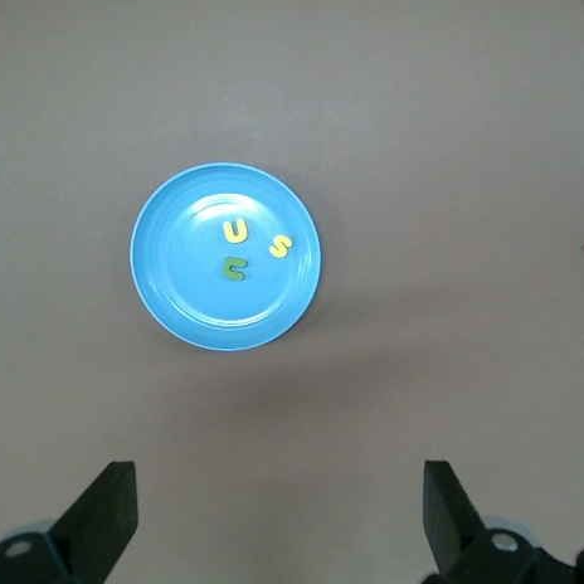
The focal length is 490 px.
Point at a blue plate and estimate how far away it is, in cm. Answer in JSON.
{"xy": [225, 241], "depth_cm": 52.3}
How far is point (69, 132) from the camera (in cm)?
50.4
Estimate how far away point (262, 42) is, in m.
0.498
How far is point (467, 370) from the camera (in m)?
0.567
